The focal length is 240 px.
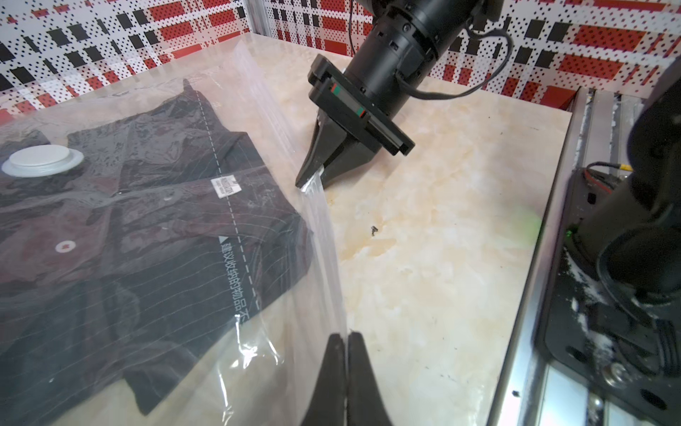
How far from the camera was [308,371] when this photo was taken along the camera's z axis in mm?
156

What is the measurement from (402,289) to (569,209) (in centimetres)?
16.9

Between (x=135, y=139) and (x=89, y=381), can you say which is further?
(x=135, y=139)

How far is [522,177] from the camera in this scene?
0.252m

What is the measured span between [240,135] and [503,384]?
13.08 inches

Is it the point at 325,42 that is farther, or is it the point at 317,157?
the point at 325,42

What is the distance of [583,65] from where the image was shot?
34.4 centimetres

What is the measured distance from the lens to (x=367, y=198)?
242 mm

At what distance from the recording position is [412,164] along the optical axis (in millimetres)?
272

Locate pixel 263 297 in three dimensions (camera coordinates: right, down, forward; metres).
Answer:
(-0.057, 0.059, 0.178)

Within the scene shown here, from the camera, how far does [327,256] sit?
0.669 feet

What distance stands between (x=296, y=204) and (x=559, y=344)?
0.714 feet

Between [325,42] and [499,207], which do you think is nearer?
[499,207]

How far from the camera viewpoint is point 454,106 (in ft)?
1.122

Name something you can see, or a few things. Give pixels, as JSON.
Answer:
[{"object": "clear crinkly plastic vacuum bag", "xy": [279, 332]}]

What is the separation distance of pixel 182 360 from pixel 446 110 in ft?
1.260

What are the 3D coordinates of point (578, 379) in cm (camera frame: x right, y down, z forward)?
(14.4, 9.4, 14.4)

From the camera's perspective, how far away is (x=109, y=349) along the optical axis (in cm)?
15.3
